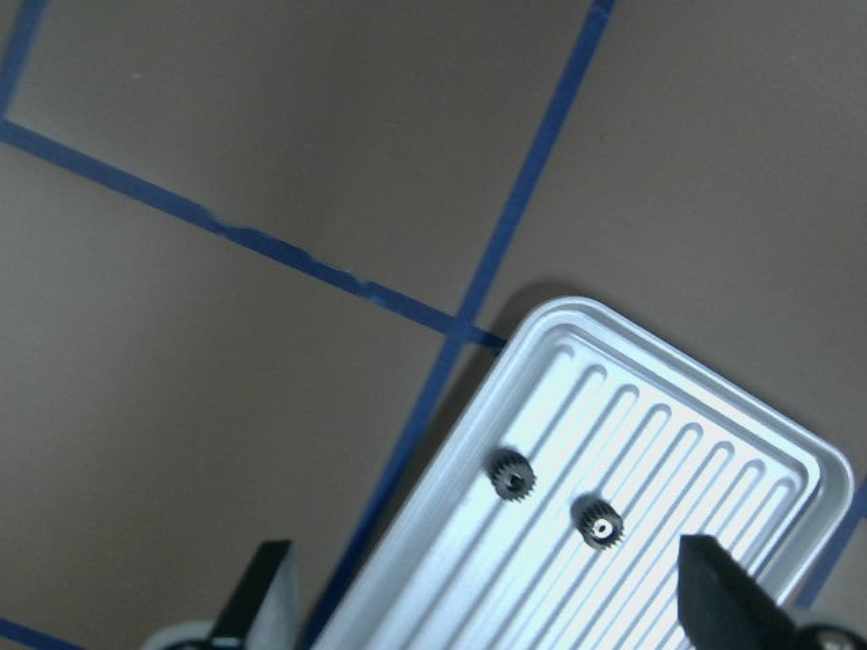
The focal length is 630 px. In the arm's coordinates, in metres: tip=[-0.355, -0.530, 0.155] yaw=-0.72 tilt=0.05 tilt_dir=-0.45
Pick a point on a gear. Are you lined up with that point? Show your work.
Gear: pixel (512, 477)
Where the gripper would land: (445, 408)
Gap right in the picture ≈ 0.032 m
Gap up in the picture ≈ -0.035 m
Picture right, in the arm's axes = (cos(yaw), sin(yaw)) = (cos(-0.72), sin(-0.72)) = (0.752, -0.659)
Picture up, in the arm's axes = (-sin(yaw), cos(yaw)) = (0.659, 0.752)
Move = gap right · picture right + gap up · picture up = 0.032 · (0.752, -0.659) + (-0.035) · (0.659, 0.752) = (0.001, -0.047) m
New position = tip + move = (-0.355, -0.530) + (0.001, -0.047) = (-0.354, -0.577) m
Length of the move = √(0.001² + (-0.047)²) = 0.047 m
Lined up (within 0.02 m)? 0.047 ≥ 0.02, so no
